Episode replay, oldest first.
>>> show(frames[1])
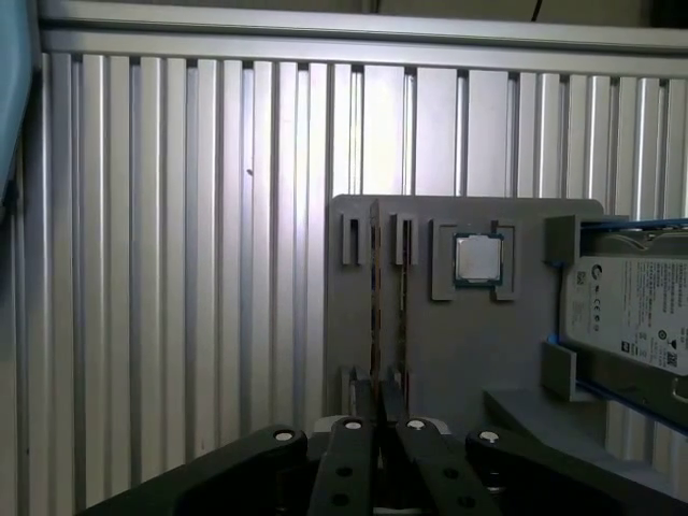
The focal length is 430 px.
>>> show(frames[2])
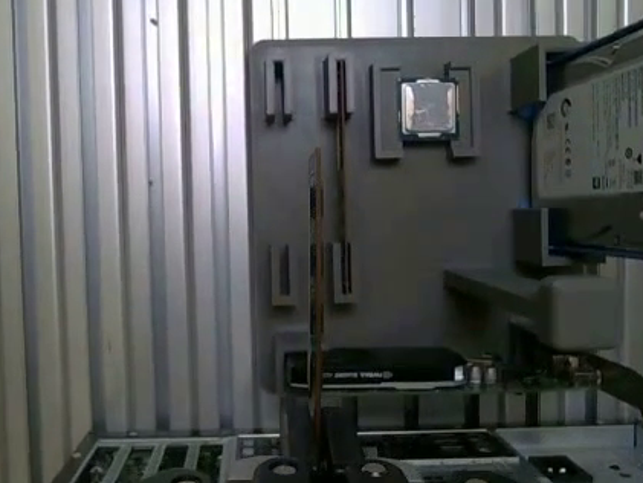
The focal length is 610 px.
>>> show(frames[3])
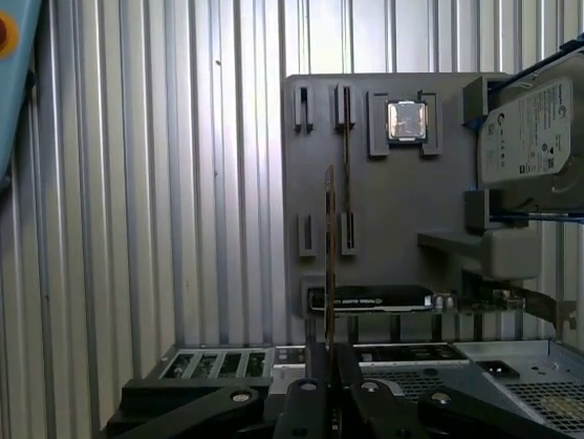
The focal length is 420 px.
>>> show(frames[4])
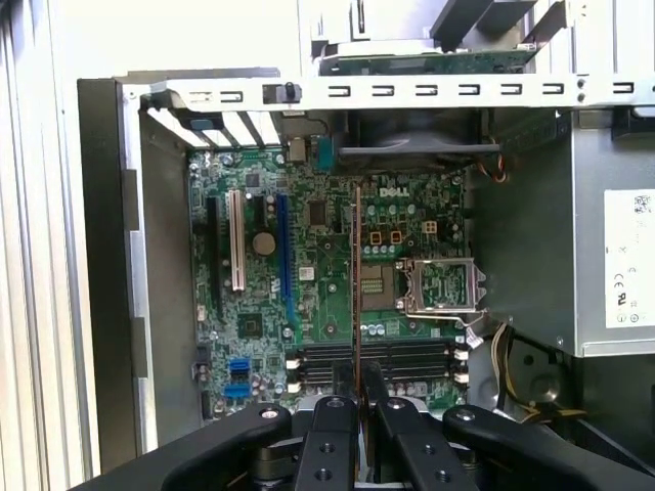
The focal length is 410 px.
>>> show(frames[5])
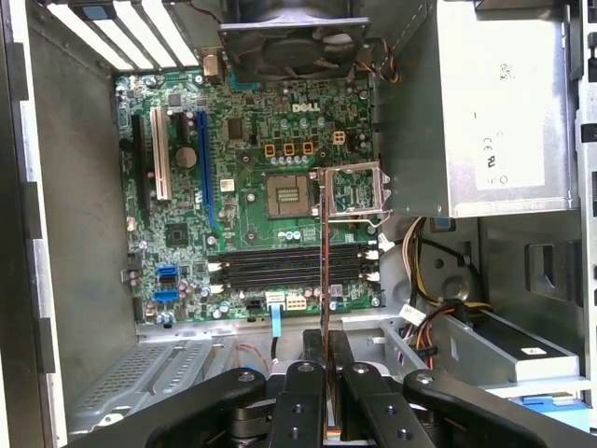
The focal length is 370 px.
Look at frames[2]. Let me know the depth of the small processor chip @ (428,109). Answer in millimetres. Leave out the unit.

361

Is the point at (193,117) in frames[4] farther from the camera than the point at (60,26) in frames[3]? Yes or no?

no

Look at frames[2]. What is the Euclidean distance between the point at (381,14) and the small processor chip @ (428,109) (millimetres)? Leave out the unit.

67

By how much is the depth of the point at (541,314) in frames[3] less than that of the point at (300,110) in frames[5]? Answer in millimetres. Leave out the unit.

83

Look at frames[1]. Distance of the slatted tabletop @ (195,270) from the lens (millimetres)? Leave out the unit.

305

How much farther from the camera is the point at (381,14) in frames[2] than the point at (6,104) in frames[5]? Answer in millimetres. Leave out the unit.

173

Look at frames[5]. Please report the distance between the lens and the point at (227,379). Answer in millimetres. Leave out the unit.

105

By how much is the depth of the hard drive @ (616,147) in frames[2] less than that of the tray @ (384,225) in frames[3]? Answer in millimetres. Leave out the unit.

70

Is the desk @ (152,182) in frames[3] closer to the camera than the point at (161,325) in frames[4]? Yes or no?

no

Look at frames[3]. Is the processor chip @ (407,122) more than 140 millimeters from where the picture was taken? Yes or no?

yes

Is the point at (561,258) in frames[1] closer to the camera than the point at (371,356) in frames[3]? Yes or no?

yes

